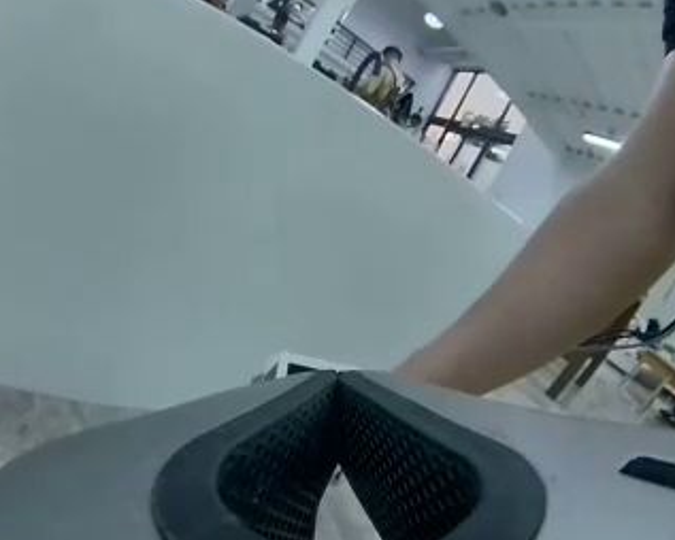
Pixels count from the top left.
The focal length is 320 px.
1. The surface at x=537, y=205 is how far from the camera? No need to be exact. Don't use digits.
five thousand eighty-three millimetres
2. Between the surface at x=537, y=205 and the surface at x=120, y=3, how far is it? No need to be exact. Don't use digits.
six thousand two hundred twenty-four millimetres
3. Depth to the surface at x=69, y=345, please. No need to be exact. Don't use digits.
three hundred forty-nine millimetres
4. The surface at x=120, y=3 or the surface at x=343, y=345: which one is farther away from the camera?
the surface at x=343, y=345
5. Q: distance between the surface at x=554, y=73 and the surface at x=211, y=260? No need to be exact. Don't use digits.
four thousand nine hundred thirty-six millimetres
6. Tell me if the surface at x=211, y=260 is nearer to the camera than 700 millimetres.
yes
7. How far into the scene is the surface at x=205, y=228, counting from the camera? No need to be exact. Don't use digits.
three hundred fifty millimetres
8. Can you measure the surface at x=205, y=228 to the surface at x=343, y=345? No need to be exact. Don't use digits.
three hundred twenty-one millimetres
